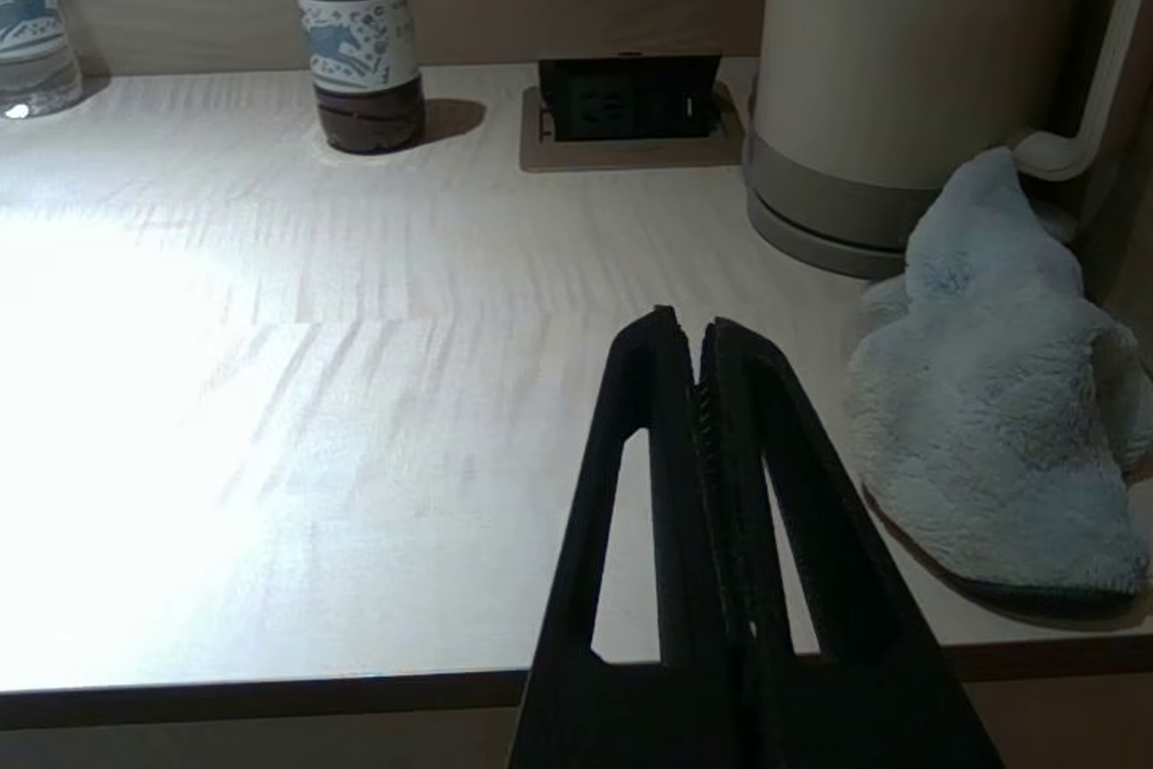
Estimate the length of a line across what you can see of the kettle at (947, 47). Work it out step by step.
Real span ≈ 16.8 cm
Edges: (765, 22), (1147, 76)
Span in the image = √((1147 - 765)² + (76 - 22)²) = 386 px
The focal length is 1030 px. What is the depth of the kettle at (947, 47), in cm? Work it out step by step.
Depth = focal length × real span / span in the image = 1030 × 16.8 / 386 = 44.8 cm
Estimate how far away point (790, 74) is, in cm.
47.8
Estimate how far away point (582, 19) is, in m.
0.707
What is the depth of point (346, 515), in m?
0.376
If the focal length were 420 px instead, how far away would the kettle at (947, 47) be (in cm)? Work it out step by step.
Depth = focal length × real span / span in the image = 420 × 16.8 / 386 = 18.3 cm
